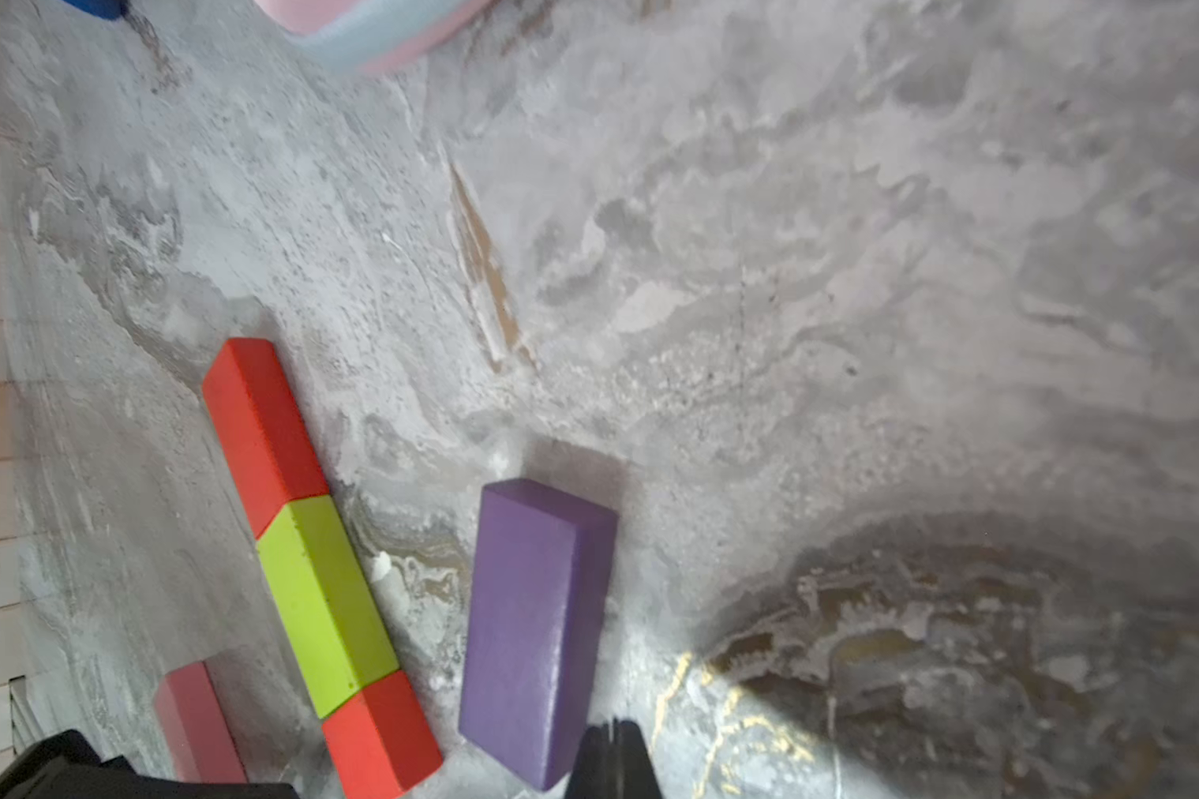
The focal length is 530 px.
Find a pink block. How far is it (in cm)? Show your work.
Position in the image: (189, 711)
Opposite edges: (167, 741), (224, 720)
Span in the image = √((224 − 167)² + (741 − 720)²) = 61 px
True span ≈ 2.7 cm
Depth = focal length × true span ÷ span in the image = 530 × 2.7 ÷ 61 = 23.5 cm
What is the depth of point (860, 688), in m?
0.10
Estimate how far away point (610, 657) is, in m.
0.13
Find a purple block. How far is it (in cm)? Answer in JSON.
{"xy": [542, 567], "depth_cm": 11.4}
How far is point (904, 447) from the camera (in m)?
0.09
